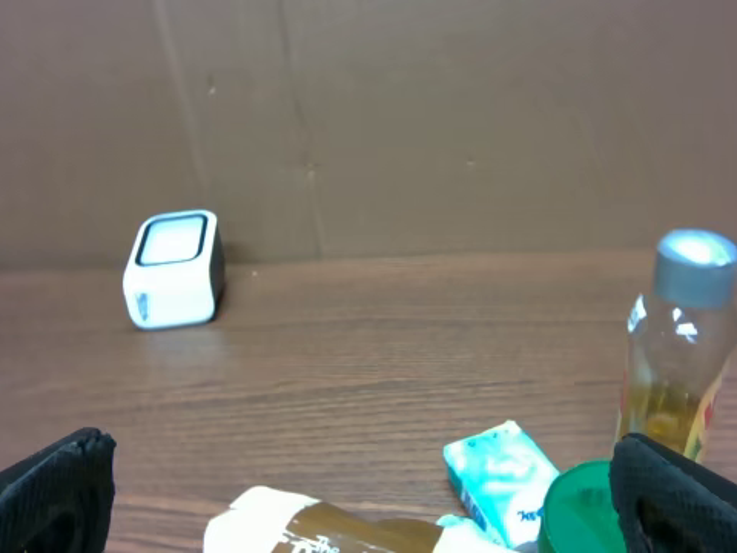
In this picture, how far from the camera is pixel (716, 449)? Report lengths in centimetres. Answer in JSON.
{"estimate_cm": 31.1}
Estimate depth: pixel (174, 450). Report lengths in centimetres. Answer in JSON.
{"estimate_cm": 36.3}
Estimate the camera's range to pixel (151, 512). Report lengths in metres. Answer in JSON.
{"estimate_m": 0.316}
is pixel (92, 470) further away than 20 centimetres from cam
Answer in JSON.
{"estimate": false}
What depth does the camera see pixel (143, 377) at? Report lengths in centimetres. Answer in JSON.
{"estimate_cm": 45.1}
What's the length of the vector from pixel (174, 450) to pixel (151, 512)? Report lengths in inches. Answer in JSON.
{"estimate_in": 2.1}
